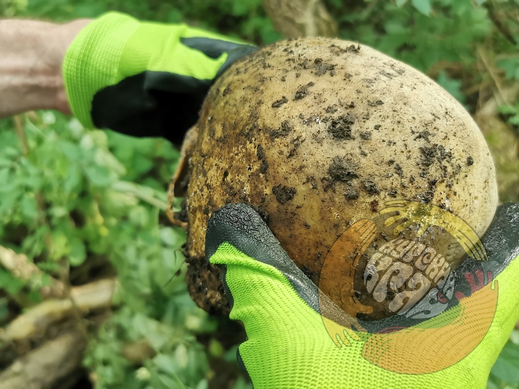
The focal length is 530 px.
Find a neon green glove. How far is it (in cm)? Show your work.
Location: (144, 74)
Edge pixels: (64, 81), (255, 48)
Apparent size = √((255 − 64)² + (81 − 48)²) = 194 px
Physical size ≈ 12.0 cm
Depth = focal length × physical size / apparent size = 530 × 12.0 / 194 = 32.8 cm
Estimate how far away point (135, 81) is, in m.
0.326
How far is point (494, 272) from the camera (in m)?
0.247
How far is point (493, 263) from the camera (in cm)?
25.0
